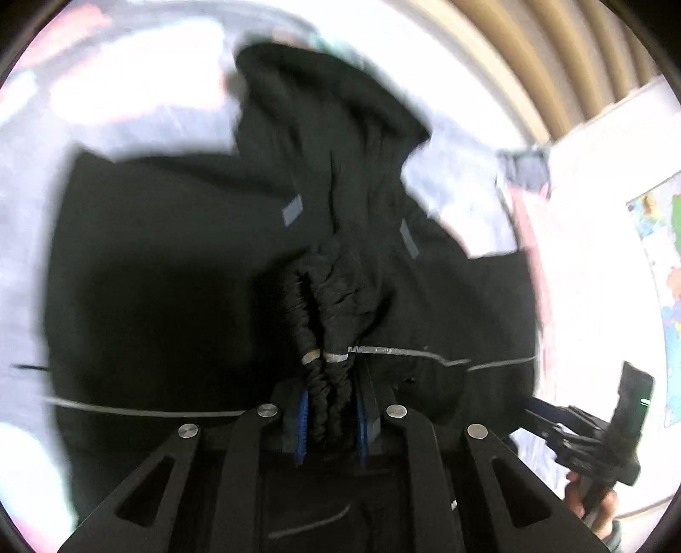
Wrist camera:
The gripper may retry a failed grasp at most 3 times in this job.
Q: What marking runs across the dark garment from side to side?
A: A thin, pale stripe runs across it.
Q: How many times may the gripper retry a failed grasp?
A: At most 3 times.
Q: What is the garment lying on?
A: The garment is lying on a bed with a patterned cover.
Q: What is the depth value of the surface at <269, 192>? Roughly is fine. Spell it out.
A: nineteen centimetres
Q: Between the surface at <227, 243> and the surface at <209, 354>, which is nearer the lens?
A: the surface at <209, 354>
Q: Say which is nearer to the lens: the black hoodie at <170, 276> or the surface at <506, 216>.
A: the black hoodie at <170, 276>
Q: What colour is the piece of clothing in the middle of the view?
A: The piece of clothing is black.
